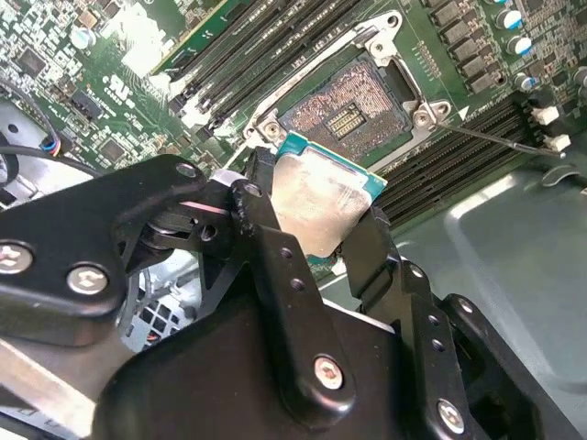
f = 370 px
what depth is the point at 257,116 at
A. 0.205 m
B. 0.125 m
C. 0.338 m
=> A.
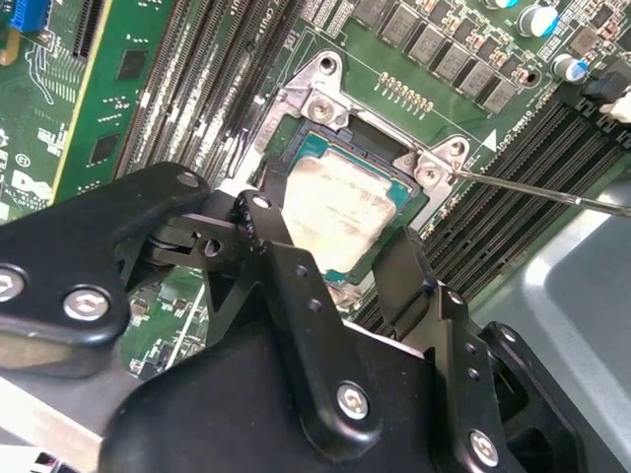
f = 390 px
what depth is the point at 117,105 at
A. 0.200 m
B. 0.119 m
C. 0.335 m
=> B.
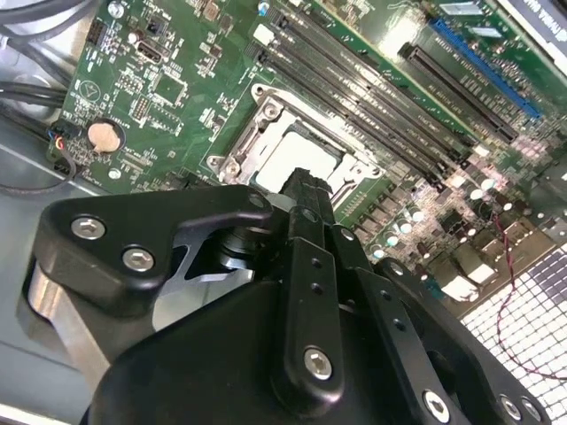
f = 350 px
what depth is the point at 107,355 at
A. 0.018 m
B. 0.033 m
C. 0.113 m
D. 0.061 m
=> D.
